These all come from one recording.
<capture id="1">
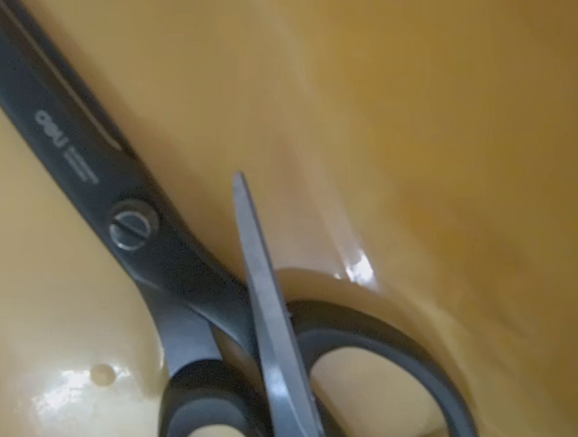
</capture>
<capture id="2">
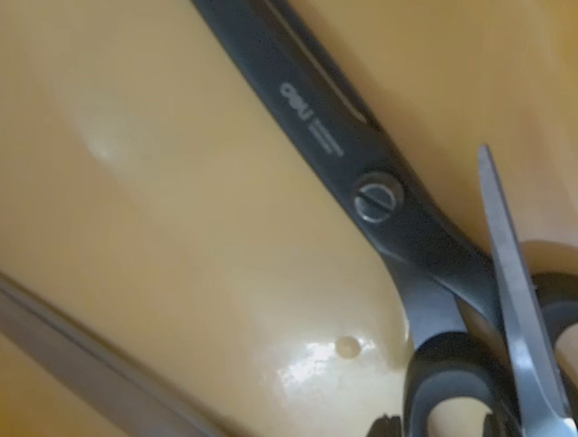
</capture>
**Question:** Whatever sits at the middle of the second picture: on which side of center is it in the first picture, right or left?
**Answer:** Left

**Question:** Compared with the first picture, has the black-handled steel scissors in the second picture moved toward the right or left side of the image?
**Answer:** Right

